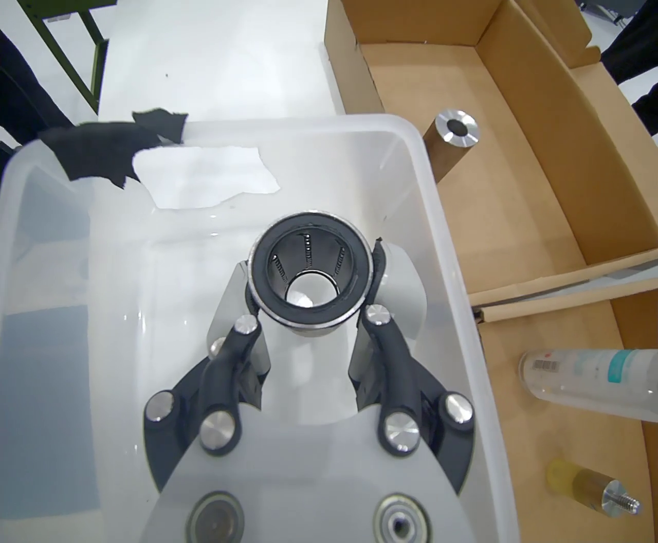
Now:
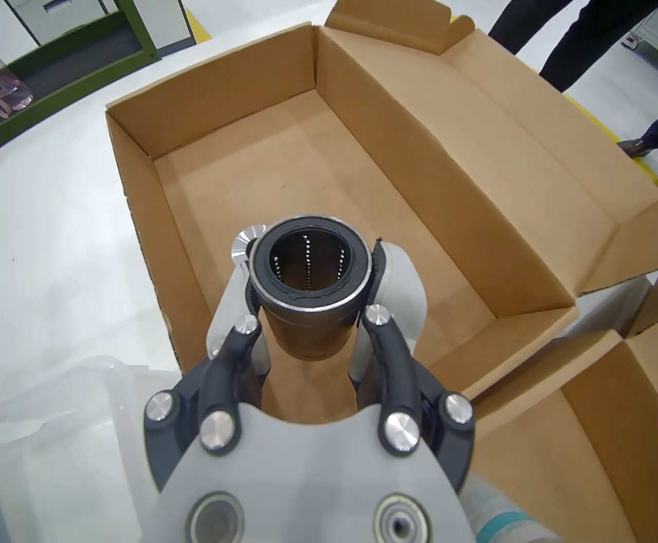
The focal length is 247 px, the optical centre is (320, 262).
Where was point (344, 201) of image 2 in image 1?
[490, 139]
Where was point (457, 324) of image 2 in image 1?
[560, 259]
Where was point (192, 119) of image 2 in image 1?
[380, 22]
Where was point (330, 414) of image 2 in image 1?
hidden
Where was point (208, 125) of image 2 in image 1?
[386, 35]
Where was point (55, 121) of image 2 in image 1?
out of view
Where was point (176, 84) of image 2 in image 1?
out of view
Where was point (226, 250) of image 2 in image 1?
hidden
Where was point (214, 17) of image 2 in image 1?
out of view
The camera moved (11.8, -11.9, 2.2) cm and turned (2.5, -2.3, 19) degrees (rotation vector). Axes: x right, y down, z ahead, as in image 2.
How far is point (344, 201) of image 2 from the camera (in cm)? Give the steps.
Same point in image 1: (490, 139)
Lens distortion: too large to triangulate
Depth by eye ≈ 22.7 cm
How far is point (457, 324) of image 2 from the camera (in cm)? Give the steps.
Same point in image 1: (560, 259)
Lens distortion: too large to triangulate
Depth by eye ≈ 18.8 cm
